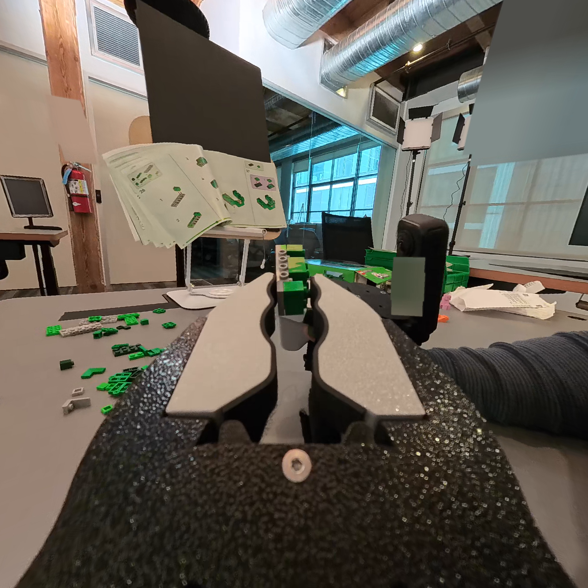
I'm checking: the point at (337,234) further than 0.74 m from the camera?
Yes
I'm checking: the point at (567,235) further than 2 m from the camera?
Yes
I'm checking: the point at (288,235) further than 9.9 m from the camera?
No
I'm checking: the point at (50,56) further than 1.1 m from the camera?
Yes
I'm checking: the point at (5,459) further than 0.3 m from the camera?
No
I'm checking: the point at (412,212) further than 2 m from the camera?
Yes
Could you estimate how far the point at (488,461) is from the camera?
0.05 m
